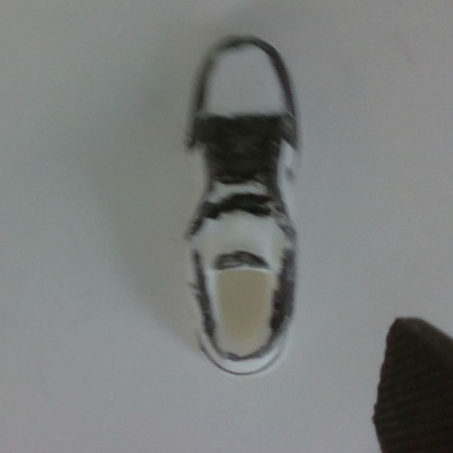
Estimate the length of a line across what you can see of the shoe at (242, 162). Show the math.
Real size: about 15.7 cm
Edges: (242, 37), (242, 373)
Apparent size = 373 - 37 = 336 px
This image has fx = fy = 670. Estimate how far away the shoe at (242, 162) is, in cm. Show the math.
Depth = focal length * real size / apparent size = 670 * 15.7 / 336 = 31.3 cm
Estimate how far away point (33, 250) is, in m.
0.365
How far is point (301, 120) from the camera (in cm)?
34.9
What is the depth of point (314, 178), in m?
0.342
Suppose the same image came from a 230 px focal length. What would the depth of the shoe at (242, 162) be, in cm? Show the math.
Depth = focal length * real size / apparent size = 230 * 15.7 / 336 = 10.7 cm
